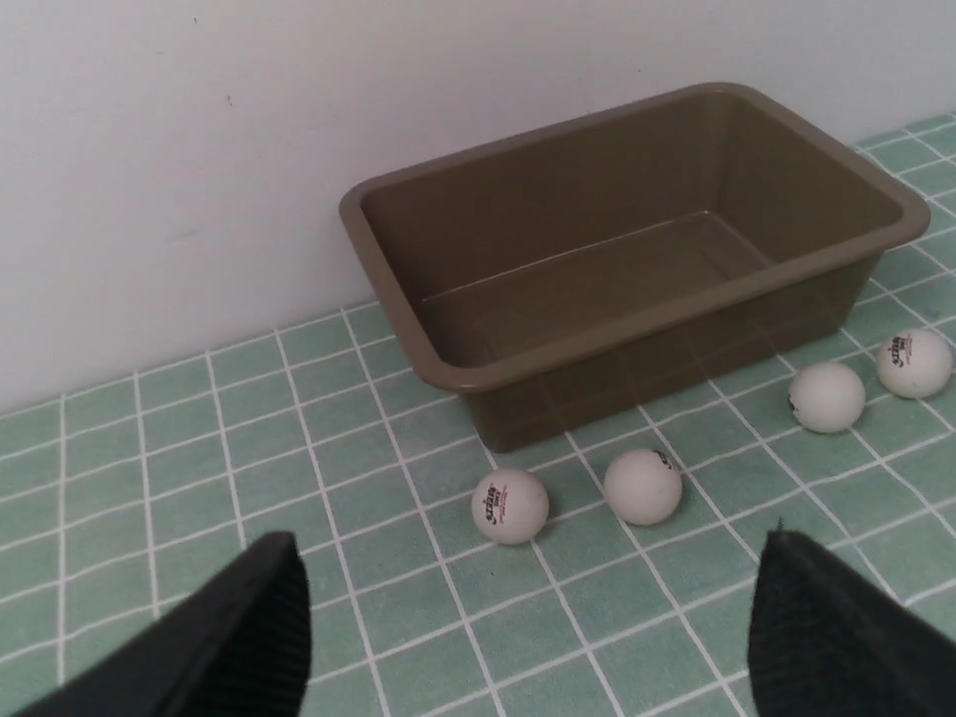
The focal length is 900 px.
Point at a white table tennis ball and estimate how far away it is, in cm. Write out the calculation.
Location: (828, 389)
Endpoints: (789, 397), (864, 397)
Apparent size = 864 - 789 = 75 px
Real size ≈ 3.9 cm
Depth = focal length * real size / apparent size = 900 * 3.9 / 75 = 46.8 cm
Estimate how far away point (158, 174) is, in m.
0.546
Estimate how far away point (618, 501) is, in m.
0.454
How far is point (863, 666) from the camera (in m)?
0.086
